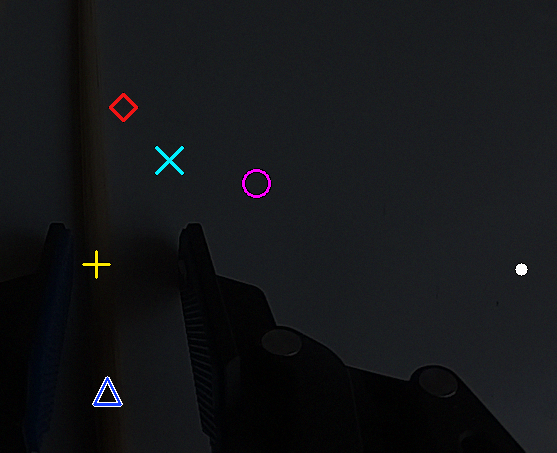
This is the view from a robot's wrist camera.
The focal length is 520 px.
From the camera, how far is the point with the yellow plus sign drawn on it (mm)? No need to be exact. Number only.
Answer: 124
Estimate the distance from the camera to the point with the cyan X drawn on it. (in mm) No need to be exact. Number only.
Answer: 143
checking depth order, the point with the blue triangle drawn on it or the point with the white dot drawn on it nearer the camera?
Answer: point with the blue triangle drawn on it
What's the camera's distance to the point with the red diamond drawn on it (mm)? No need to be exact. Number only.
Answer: 146
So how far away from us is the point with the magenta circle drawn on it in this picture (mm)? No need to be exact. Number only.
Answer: 147
